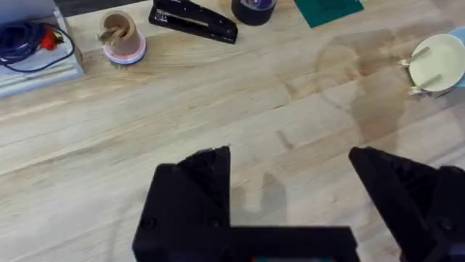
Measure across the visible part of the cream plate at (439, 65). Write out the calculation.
True span ≈ 11.4 cm
Opposite edges: (437, 35), (437, 91)
Span in the image = 91 - 35 = 56 px
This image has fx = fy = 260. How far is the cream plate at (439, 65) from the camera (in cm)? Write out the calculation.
Distance from the camera = focal length · true span / span in the image = 260 · 11.4 / 56 = 52.9 cm
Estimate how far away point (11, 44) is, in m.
0.44
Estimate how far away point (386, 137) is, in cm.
55.9
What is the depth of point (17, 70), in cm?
43.7
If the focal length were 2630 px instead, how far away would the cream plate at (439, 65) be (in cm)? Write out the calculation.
Distance from the camera = focal length · true span / span in the image = 2630 · 11.4 / 56 = 535.4 cm
